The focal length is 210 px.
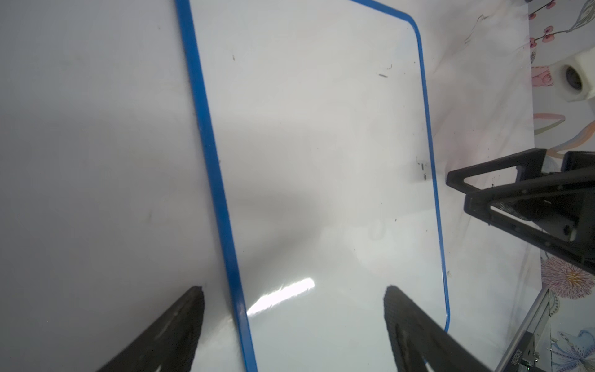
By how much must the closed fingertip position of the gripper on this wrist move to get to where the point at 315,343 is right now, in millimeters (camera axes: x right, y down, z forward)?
(12, 43, 33)

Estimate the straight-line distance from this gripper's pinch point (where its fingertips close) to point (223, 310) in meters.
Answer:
0.036

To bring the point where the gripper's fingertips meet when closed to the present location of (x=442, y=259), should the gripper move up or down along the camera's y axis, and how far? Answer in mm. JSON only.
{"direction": "down", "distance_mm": 27}

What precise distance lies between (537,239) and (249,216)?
19.3cm

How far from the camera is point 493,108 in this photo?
12.54 inches

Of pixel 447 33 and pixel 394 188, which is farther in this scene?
pixel 447 33

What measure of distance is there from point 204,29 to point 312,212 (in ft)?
0.342

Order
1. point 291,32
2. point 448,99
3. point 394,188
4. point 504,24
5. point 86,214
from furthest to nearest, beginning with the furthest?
point 504,24 → point 448,99 → point 394,188 → point 291,32 → point 86,214

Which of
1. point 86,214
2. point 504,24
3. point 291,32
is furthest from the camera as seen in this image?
point 504,24

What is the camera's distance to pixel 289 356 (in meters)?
0.119

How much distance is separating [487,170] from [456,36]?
0.520 ft

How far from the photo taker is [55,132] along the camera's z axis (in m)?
0.071

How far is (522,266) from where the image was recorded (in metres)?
0.390

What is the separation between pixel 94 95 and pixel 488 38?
18.51 inches

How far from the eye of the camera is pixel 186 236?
92 mm

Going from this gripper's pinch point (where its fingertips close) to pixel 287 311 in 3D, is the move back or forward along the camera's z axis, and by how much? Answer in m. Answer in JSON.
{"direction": "forward", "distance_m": 0.023}

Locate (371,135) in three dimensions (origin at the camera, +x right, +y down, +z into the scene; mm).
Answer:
(58, -33, 160)

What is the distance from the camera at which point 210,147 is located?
0.098m

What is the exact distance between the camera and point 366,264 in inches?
6.06

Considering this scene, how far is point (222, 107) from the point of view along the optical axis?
0.101 metres

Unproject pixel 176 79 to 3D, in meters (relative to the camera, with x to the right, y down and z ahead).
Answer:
(-0.052, -0.042, 0.091)

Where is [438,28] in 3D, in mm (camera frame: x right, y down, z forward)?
(153, -154, 223)

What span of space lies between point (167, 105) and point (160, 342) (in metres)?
0.082

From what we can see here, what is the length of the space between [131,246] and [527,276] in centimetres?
63.0

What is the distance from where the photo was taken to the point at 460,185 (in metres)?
0.216

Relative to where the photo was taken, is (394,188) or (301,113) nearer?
(301,113)
